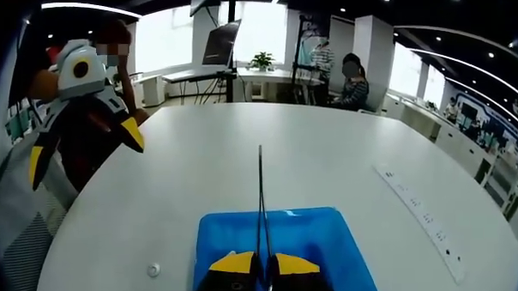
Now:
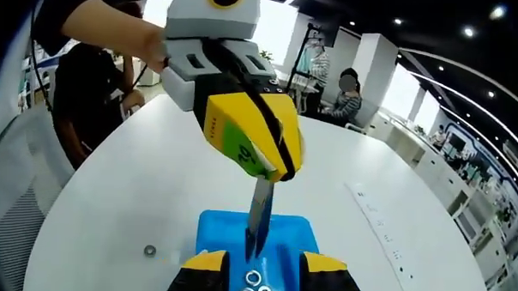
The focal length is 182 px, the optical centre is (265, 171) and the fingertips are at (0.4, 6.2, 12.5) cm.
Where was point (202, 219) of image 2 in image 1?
[204, 222]
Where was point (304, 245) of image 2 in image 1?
[340, 237]
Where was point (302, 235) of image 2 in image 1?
[335, 227]
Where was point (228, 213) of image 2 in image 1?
[235, 214]
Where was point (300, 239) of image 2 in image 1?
[334, 232]
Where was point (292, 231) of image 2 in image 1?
[323, 224]
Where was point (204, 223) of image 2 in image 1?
[206, 227]
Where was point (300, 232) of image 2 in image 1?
[333, 223]
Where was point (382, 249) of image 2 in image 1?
[424, 231]
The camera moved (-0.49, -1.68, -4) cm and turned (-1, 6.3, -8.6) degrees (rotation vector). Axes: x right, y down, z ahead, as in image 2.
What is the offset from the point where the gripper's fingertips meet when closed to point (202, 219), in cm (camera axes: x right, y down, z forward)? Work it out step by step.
Match in image 1: (204, 222)
Lens distortion: small
With the camera's turn undone = (204, 222) rotated by (1, -6.3, 8.6) degrees = (174, 209)
Parallax in x = 174 - 202 = -28 px
Pixels from centre = 174 - 265 = -91 px
Depth = (focal length * move right - pixels from centre * move ahead) / parallax = (182 * (-0.49) - (-91) * (-4)) / (-28) = (-89.18 - 364) / (-28) = -453.18 / (-28) = 16.2 cm
Right of the camera ≈ -6.0 cm
Down from the camera ≈ 4.5 cm
From the fingertips = (right, down, depth) - fingertips = (-6.0, 4.5, 16.2) - (0.4, 6.2, 12.5) = (-6.4, -1.7, 3.7) cm
Between the fingers? no
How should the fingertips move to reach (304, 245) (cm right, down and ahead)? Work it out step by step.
Match in image 1: (340, 237)
Lens distortion: too large to triangulate
Estimated depth ≈ 19.1 cm
Right of the camera ≈ 4.4 cm
Down from the camera ≈ 8.3 cm
From the fingertips = (right, down, depth) - fingertips = (4.4, 8.3, 19.1) - (0.4, 6.2, 12.5) = (4.0, 2.1, 6.6) cm
Between the fingers? no
